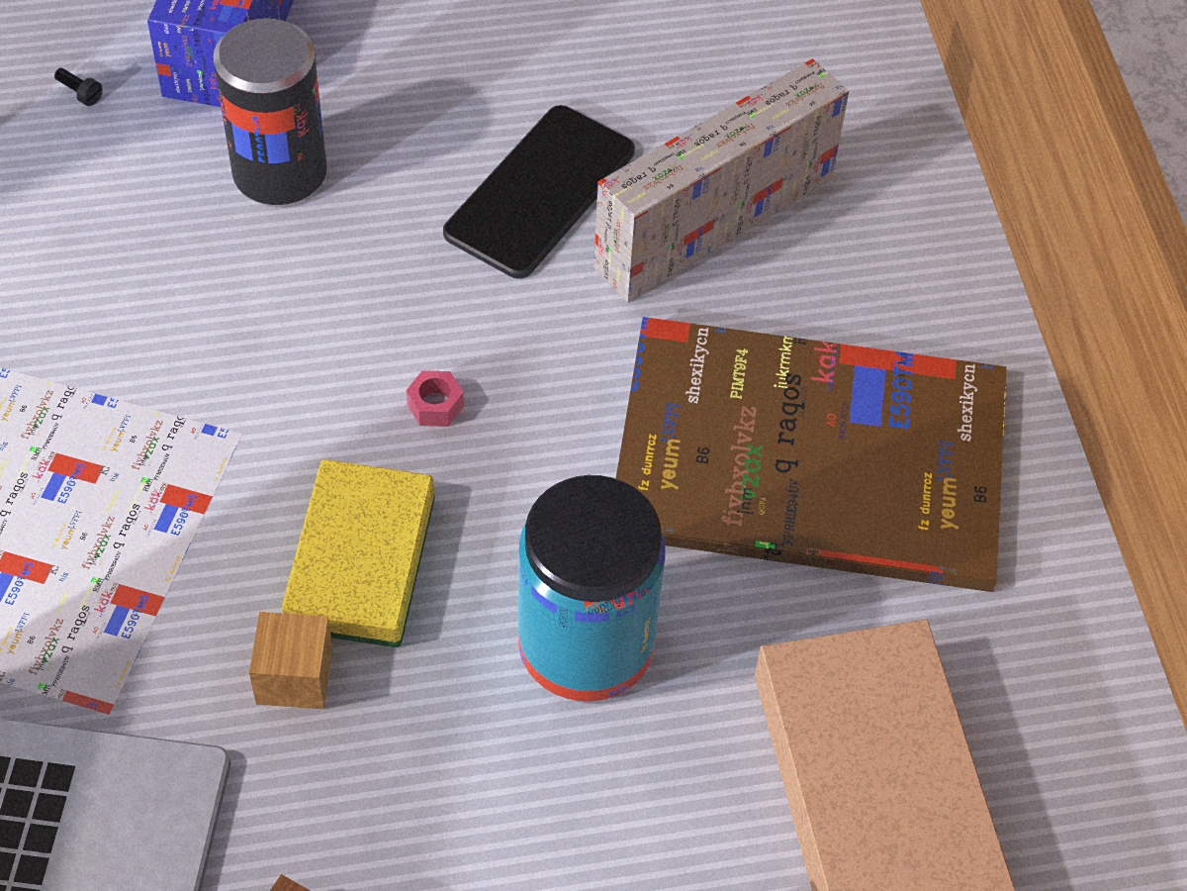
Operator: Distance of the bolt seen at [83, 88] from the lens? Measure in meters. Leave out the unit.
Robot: 1.51
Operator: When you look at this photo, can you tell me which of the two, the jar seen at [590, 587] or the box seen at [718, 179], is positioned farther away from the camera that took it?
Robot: box
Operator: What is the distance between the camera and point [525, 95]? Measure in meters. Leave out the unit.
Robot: 1.55
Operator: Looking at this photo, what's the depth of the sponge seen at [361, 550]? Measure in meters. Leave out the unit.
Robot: 1.30
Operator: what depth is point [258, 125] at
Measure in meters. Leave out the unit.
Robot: 1.41
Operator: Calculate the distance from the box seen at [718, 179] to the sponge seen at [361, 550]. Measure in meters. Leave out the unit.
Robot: 0.34
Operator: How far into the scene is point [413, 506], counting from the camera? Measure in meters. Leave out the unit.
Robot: 1.32
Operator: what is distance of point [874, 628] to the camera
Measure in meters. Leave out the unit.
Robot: 1.27
